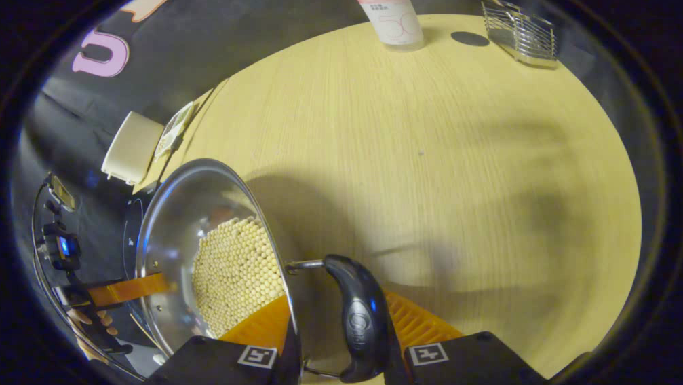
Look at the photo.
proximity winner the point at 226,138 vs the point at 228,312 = the point at 228,312
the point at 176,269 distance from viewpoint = 22.8 cm
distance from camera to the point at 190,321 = 19.8 cm
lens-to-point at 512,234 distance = 12.1 cm
